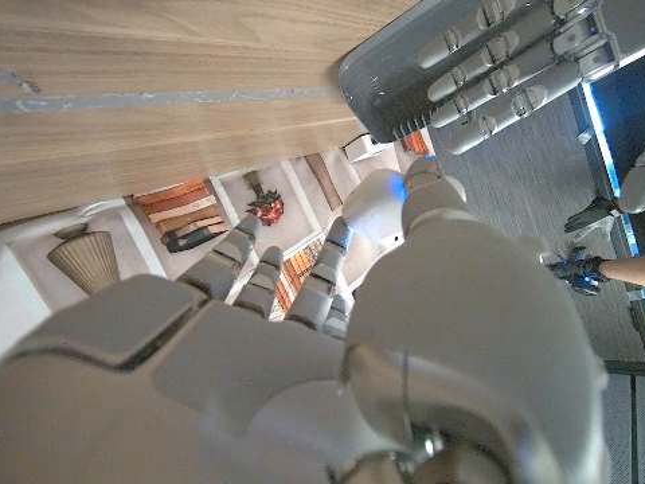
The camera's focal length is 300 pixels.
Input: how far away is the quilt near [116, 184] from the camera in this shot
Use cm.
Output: Not in the image
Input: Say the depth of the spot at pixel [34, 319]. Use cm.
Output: 40
